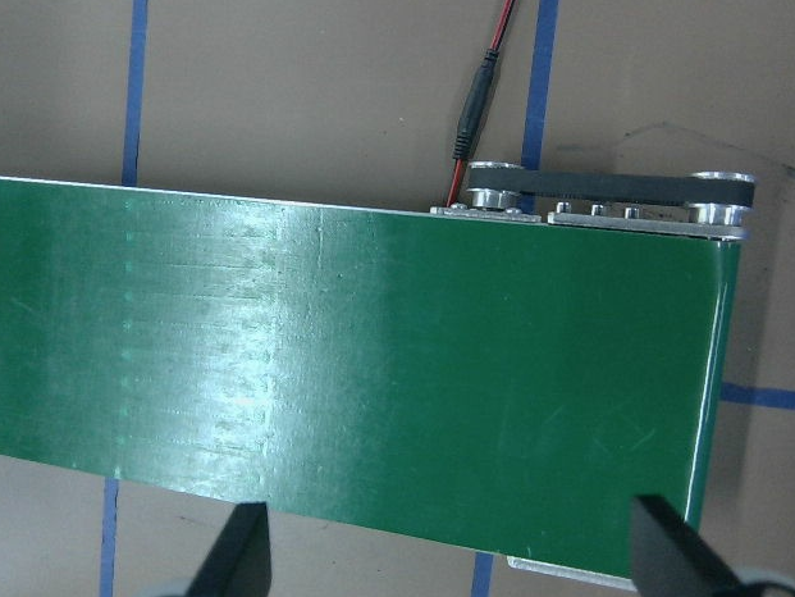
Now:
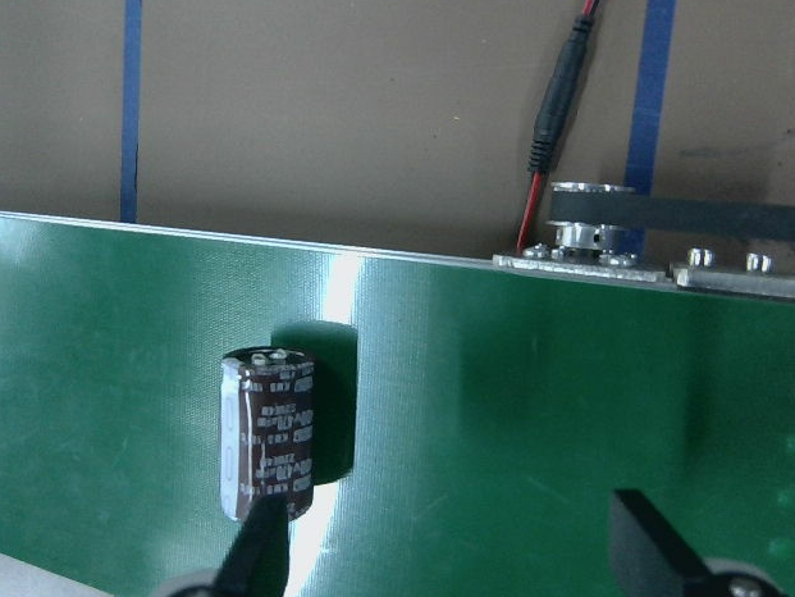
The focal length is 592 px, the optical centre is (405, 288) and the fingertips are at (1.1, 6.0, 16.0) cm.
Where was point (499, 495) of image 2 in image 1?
[427, 395]
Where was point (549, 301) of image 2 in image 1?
[467, 237]
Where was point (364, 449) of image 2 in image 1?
[319, 360]
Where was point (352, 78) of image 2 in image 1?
[321, 86]
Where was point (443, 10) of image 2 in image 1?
[392, 40]
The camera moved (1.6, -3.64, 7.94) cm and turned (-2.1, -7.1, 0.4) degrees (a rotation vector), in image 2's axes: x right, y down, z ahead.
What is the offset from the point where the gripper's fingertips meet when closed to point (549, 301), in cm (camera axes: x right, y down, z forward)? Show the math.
Same point in image 1: (467, 237)
Lens distortion: small
Without the rotation = (467, 237) rotated by (2.1, 7.1, -0.4) degrees = (542, 213)
Shift in y = 213 - 301 = -88 px
Pixels from centre = 213 - 288 = -75 px
Depth = (focal length * move down - pixels from centre * move ahead) / shift = (592 * (-3.64) - (-75) * 7.94) / (-88) = (-2154.88 - (-595.5)) / (-88) = -1559.38 / (-88) = 17.7 cm
Right of the camera = (x - centre x) * depth / focal length = (549 - 405) * 17.7 / 592 = 4.3 cm
Down from the camera = (y - centre y) * depth / focal length = (301 - 288) * 17.7 / 592 = 0.4 cm
From the fingertips = (right, down, depth) - fingertips = (4.3, 0.4, 17.7) - (1.1, 6.0, 16.0) = (3.2, -5.6, 1.7) cm
Between the fingers? no
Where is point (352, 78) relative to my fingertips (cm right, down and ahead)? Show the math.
Same point in image 1: (321, 86)
Lens distortion: small
Without the rotation = (321, 86) rotated by (2.1, 7.1, -0.4) degrees = (393, 64)
Shift in x = 393 - 352 = 41 px
Pixels from centre = 393 - 405 = -12 px
Depth = (focal length * move right - pixels from centre * move ahead) / shift = (592 * 1.6 - (-12) * 7.94) / 41 = (947.2 - (-95.28)) / 41 = 1042.48 / 41 = 25.4 cm
Right of the camera = (x - centre x) * depth / focal length = (352 - 405) * 25.4 / 592 = -2.3 cm
Down from the camera = (y - centre y) * depth / focal length = (78 - 288) * 25.4 / 592 = -9.0 cm
From the fingertips = (right, down, depth) - fingertips = (-2.3, -9.0, 25.4) - (1.1, 6.0, 16.0) = (-3.4, -15.0, 9.4) cm
Between the fingers? no
